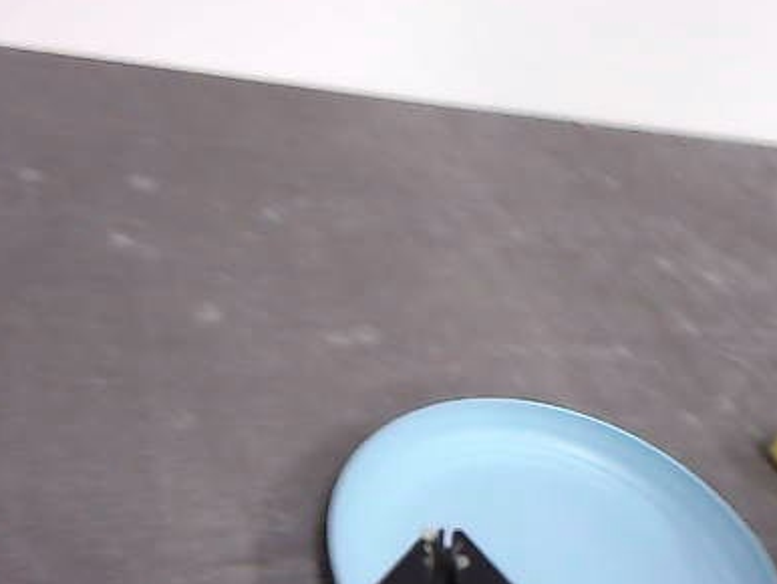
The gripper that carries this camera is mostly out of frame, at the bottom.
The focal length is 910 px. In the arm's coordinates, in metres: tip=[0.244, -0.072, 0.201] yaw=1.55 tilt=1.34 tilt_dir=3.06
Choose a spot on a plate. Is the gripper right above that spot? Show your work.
Plate: pixel (610, 536)
Where the gripper would land: below the image
Gap right in the image ≈ 0.129 m
Gap up in the image ≈ 0.224 m
Image right, in the arm's axes = (cos(yaw), sin(yaw)) = (cos(1.55), sin(1.55)) = (0.021, 1.000)
Image up, in the arm's axes = (-sin(yaw), cos(yaw)) = (-1.000, 0.021)
Move = gap right * image right + gap up * image up = 0.129 * (0.021, 1.000) + 0.224 * (-1.000, 0.021) = (-0.221, 0.134) m
Target = tip + move = (0.244, -0.072) + (-0.221, 0.134) = (0.023, 0.062) m
Length of the move = sqrt((-0.221)^2 + 0.134^2) = 0.258 m
Lined up (within 0.02 m)? 0.258 >= 0.02, so no
